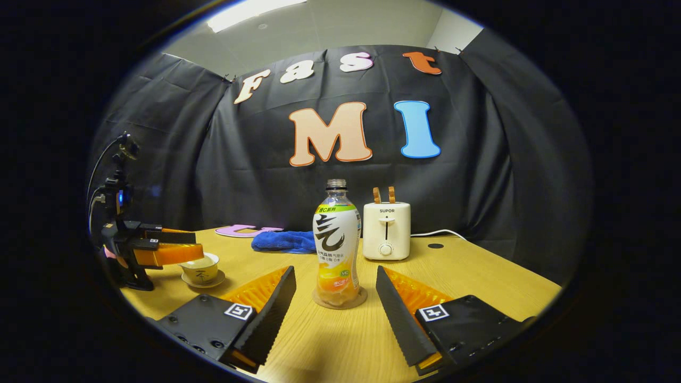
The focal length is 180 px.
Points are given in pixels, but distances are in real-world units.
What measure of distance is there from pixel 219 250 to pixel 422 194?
2.772 feet

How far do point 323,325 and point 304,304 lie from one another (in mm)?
69

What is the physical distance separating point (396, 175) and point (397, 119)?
11.82 inches

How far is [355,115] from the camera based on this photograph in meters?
0.739

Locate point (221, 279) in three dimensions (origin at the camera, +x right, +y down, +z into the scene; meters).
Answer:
(-0.243, 0.192, 0.244)

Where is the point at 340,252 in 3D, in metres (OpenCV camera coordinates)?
(-0.001, 0.085, 0.216)

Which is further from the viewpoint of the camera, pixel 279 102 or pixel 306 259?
pixel 279 102

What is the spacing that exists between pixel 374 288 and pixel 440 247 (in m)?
0.358

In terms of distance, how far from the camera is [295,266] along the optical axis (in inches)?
16.11

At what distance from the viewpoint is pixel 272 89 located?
866 millimetres

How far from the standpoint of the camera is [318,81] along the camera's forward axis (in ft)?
2.554

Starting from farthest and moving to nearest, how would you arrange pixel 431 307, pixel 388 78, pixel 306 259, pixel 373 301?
1. pixel 388 78
2. pixel 306 259
3. pixel 373 301
4. pixel 431 307

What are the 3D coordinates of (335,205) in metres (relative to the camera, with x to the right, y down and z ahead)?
(-0.008, 0.014, 0.221)

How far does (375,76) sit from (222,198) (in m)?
1.261

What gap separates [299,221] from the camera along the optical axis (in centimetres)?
81.9

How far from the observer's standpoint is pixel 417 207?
26.73 inches

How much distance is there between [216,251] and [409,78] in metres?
1.241

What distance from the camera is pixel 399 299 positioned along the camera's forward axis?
8.6 cm

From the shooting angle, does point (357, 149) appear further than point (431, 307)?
Yes

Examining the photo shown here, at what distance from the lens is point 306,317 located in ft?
0.641

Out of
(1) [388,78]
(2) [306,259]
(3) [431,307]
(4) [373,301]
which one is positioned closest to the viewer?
(3) [431,307]

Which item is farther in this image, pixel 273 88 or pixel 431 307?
pixel 273 88

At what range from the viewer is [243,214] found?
904mm
